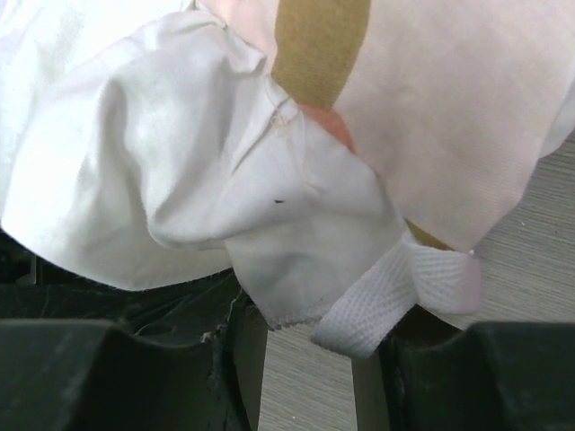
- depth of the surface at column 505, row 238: 24 cm.
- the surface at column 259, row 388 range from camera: 12 cm.
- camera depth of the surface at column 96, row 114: 7 cm.
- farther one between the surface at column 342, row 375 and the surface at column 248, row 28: The surface at column 342, row 375.
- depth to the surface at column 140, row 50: 7 cm.
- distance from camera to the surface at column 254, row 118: 7 cm.
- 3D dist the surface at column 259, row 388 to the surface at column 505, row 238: 19 cm.
